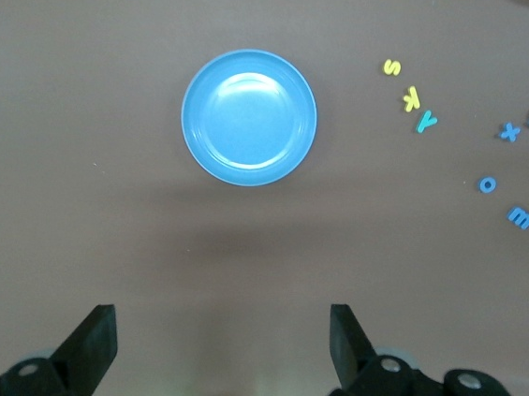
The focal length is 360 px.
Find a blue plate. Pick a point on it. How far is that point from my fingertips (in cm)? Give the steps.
Where the fingertips would meet: at (224, 312), depth ≈ 16.4 cm
Blue plate: at (249, 112), depth ≈ 54.3 cm
Ahead = object depth − fingertip depth = 54.3 − 16.4 = 37.9 cm
Right of the fingertips ≈ 1.4 cm
Down from the fingertips ≈ -15.6 cm
Total distance = √(ahead² + right² + down²) = √(37.9² + 1.4² + (-15.6)²) = 41.0 cm
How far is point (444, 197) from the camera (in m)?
0.58
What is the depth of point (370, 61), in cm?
53.7
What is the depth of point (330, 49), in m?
0.53
